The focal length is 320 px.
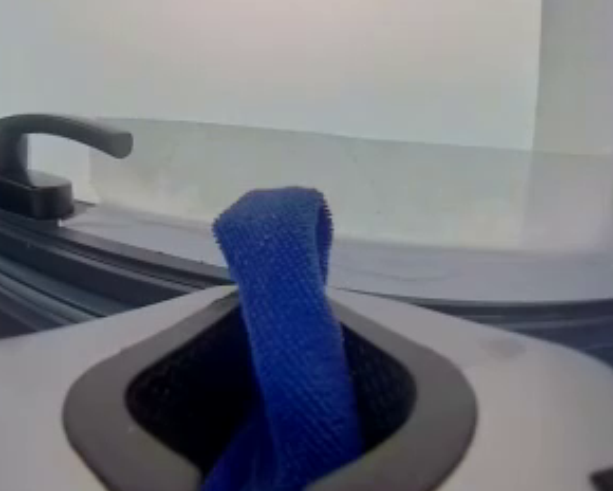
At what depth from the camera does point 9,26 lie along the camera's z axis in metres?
0.15

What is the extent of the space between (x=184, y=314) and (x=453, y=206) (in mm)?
130

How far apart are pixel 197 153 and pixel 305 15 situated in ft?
0.31

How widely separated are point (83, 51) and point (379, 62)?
18.7 cm

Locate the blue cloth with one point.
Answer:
[284,324]

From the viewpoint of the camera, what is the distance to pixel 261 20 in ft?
0.43

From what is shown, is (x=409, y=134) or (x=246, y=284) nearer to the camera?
(x=246, y=284)

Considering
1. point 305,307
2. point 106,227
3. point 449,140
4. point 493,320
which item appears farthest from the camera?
point 106,227

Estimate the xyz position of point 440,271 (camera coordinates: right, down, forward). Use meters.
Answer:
(0.060, 0.014, 0.144)

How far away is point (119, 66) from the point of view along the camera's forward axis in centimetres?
15.1

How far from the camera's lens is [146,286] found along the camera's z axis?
13.2 centimetres

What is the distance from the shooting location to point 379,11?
12.1 centimetres

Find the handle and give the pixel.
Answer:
[47, 125]

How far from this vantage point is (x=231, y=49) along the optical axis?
5.45 inches

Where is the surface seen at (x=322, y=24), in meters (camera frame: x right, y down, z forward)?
(0.010, -0.104, 0.127)

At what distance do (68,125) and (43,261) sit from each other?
2.94 inches

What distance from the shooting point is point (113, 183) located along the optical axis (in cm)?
18.4

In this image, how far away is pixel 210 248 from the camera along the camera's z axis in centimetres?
15.8
